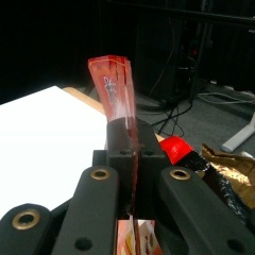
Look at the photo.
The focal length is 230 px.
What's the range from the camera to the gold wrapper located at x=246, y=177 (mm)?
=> 257 millimetres.
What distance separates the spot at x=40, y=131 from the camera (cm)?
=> Around 58.3 centimetres.
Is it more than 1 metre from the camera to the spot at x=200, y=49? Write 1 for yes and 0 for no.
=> 1
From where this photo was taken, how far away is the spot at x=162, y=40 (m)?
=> About 1.538 metres.
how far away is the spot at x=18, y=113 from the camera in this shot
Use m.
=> Looks like 0.651 metres.
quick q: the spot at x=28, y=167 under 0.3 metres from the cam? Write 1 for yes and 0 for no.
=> 0
